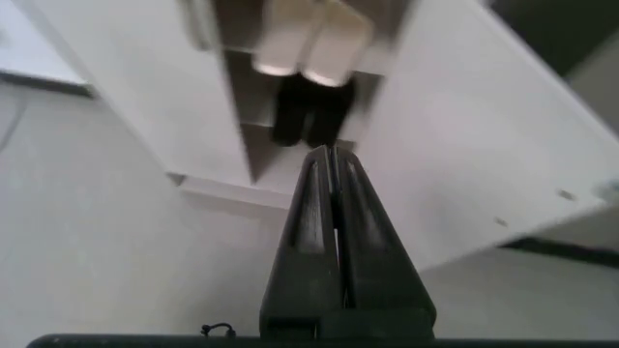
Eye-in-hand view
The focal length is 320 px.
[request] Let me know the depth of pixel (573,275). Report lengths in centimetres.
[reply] 95.1cm.
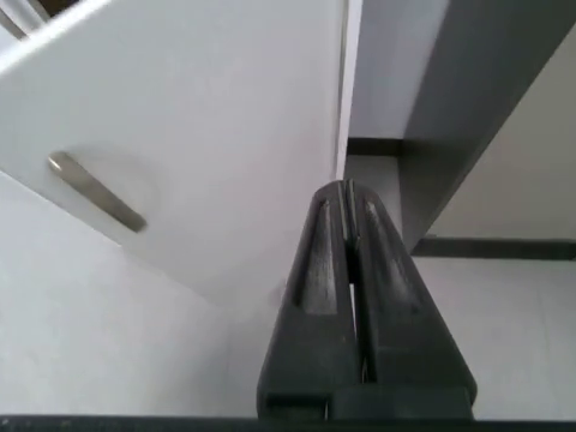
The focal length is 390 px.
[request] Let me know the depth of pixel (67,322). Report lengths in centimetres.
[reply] 96.6cm.
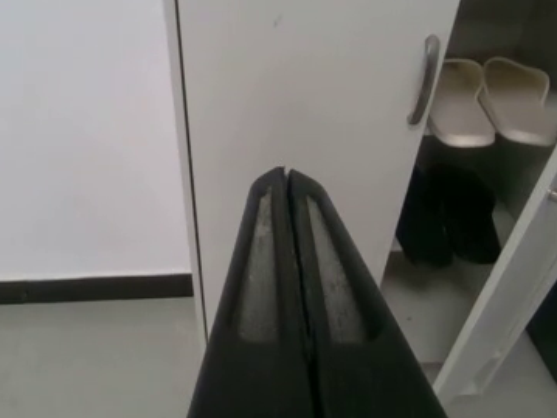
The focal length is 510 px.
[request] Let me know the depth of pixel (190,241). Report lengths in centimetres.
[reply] 59.7cm.
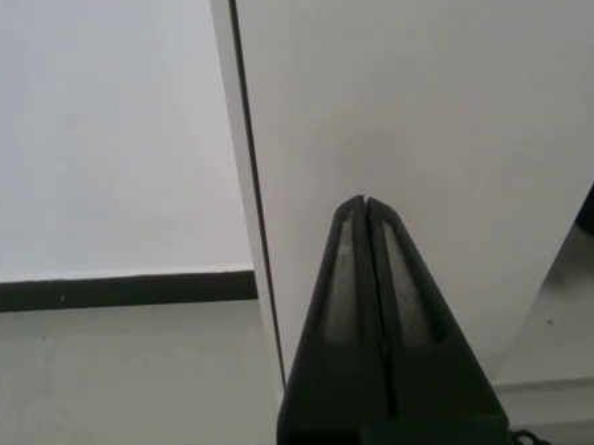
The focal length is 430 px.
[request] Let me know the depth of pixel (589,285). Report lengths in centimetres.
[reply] 60.3cm.
